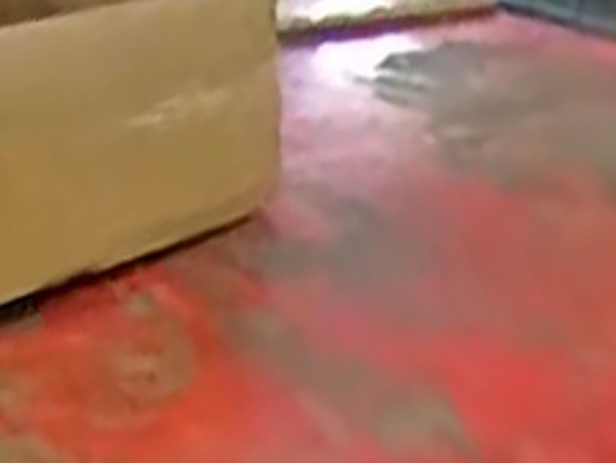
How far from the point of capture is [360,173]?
1.480 metres

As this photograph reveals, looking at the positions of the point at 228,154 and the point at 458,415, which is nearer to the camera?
the point at 458,415

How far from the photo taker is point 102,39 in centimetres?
111.9

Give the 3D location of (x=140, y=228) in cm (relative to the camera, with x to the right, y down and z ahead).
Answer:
(-11.4, -0.2, 115.8)

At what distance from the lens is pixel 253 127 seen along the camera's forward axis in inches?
48.60

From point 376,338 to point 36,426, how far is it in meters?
0.196

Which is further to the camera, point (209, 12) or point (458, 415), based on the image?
point (209, 12)

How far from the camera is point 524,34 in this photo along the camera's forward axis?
1974 mm

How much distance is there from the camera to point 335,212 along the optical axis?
1.361 m

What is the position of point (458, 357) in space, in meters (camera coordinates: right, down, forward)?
(0.079, 0.067, 0.911)

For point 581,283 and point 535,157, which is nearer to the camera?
point 581,283

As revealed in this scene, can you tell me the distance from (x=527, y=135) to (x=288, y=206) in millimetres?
299

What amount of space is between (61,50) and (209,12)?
147 mm

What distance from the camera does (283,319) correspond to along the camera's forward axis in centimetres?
101.0

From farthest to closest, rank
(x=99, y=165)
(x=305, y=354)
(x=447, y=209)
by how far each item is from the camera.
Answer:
1. (x=447, y=209)
2. (x=99, y=165)
3. (x=305, y=354)

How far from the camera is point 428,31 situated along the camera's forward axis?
1985 mm

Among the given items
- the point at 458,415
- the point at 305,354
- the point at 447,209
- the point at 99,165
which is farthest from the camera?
the point at 447,209

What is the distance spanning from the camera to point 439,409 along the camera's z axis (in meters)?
0.848

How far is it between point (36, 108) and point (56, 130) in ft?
0.069

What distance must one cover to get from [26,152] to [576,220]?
15.44 inches

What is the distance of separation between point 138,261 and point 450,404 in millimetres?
345

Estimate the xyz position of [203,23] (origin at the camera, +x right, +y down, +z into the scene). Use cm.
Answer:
(-7.3, -14.6, 119.3)

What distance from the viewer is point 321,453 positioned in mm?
804
